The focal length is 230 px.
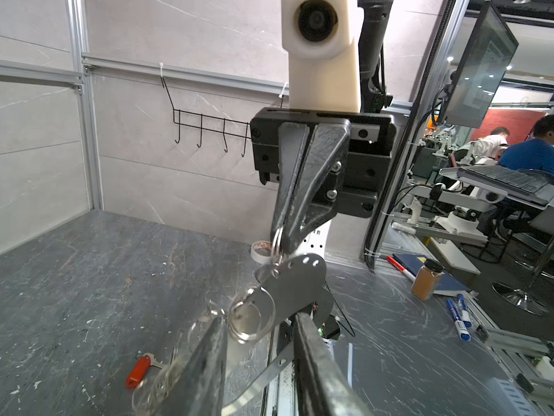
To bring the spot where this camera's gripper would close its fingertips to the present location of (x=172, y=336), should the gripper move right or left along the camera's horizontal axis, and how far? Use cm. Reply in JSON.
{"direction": "left", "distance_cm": 20.4}

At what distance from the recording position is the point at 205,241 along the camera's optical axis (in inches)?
30.31

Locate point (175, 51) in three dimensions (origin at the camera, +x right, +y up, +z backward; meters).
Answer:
(-0.312, 0.446, -0.666)

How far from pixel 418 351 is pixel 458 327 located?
6.11 inches

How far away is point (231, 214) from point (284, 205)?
734mm

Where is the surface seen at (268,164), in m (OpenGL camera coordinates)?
(-0.008, 0.035, -0.193)

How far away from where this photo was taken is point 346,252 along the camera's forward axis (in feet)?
2.760

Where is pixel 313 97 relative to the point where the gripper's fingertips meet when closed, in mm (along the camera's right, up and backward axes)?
(33, 121, -70)

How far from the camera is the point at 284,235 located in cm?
11.8

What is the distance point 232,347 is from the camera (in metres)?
0.109

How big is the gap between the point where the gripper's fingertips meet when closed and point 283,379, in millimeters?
425

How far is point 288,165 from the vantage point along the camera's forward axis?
0.450ft

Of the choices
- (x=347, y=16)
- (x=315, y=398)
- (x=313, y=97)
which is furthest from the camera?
(x=313, y=97)

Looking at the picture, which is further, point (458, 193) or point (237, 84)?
point (458, 193)

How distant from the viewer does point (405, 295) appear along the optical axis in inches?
28.04

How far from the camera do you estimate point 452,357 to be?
0.557m

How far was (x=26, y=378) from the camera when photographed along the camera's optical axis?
352 millimetres

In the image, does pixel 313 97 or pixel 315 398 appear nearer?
pixel 315 398

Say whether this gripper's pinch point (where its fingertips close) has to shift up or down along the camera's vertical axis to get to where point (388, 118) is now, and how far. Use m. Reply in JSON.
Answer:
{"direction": "up", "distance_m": 0.102}

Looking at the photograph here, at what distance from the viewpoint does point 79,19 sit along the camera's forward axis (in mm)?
637

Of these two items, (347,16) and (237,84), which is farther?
(237,84)

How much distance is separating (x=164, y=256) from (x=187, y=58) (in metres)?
0.559

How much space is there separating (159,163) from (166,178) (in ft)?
0.170

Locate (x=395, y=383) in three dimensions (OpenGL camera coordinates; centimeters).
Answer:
(22.4, -31.2, -47.6)

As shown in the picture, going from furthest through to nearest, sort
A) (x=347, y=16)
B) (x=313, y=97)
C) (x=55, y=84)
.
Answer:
(x=55, y=84), (x=313, y=97), (x=347, y=16)

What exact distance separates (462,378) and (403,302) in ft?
0.621

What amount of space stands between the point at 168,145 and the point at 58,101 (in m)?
0.331
